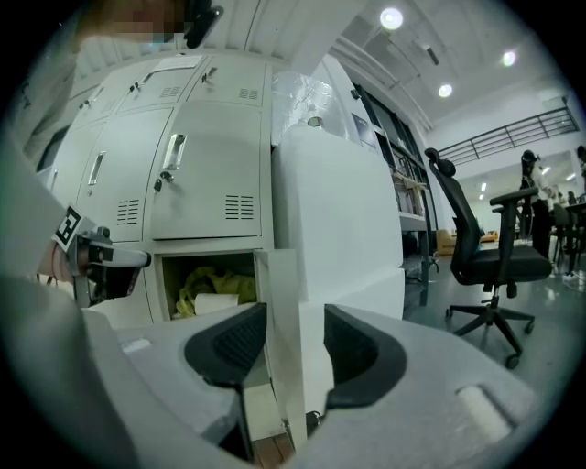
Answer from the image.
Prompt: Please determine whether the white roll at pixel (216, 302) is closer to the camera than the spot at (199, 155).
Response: no

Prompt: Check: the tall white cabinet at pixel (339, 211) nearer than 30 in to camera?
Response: yes

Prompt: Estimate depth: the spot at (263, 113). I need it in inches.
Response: 14.6 in

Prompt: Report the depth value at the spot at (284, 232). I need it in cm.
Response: 38.3 cm

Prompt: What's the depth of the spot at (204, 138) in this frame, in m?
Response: 0.290 m

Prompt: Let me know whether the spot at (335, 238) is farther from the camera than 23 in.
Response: no

